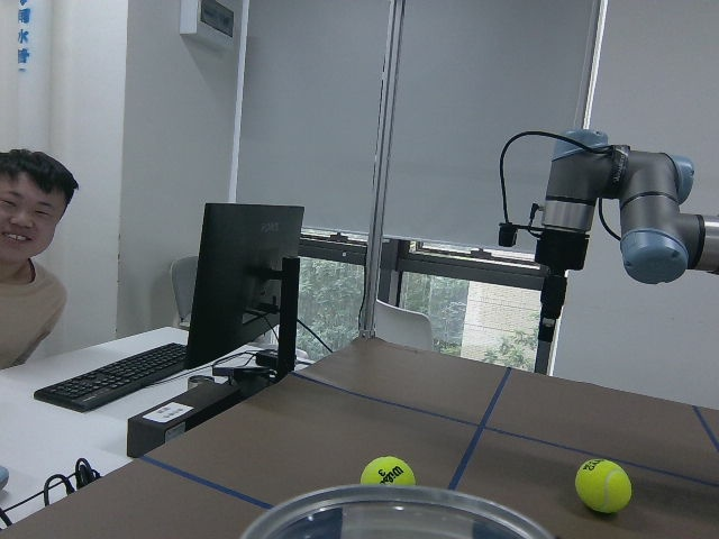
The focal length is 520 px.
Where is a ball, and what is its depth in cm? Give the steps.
Location: (602, 483)
Endpoints: (603, 459), (603, 512)
Apparent size = 512 - 459 = 53 px
Physical size ≈ 6.5 cm
Distance = focal length * physical size / apparent size = 520 * 6.5 / 53 = 63.8 cm
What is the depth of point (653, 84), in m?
2.118
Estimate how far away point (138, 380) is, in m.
1.201
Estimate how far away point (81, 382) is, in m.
1.150
